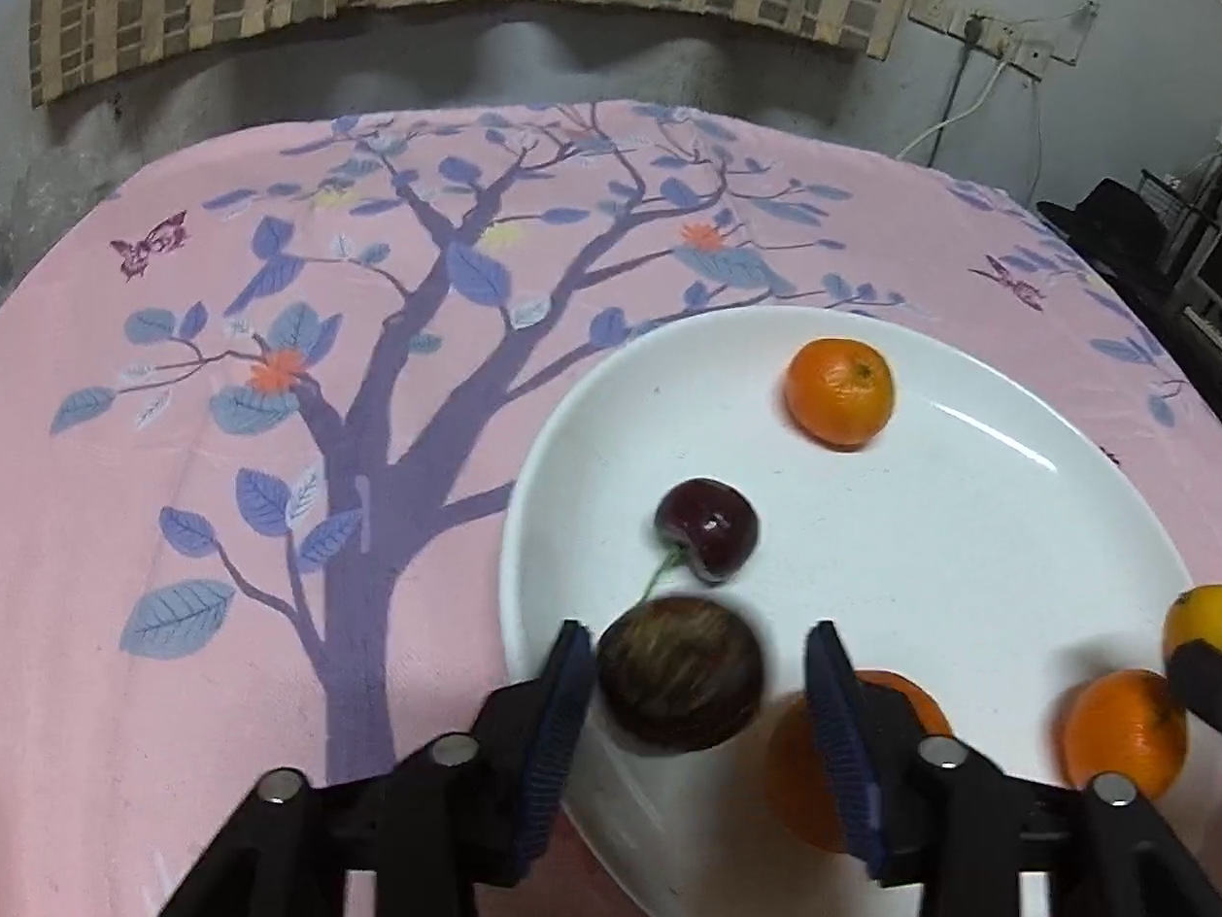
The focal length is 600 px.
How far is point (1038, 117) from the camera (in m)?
0.887
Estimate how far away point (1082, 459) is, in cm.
22.8
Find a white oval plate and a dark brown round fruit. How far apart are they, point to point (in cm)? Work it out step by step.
White oval plate: pixel (982, 556), depth ≈ 20.6 cm
Dark brown round fruit: pixel (680, 665), depth ≈ 13.1 cm
Difference across the image ≈ 11.2 cm
Depth difference = 20.6 − 13.1 = 7.5 cm
Distance = √(difference across the image² + depth difference²) = √(11.2² + 7.5²) = 13.5 cm
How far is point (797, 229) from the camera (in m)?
0.353
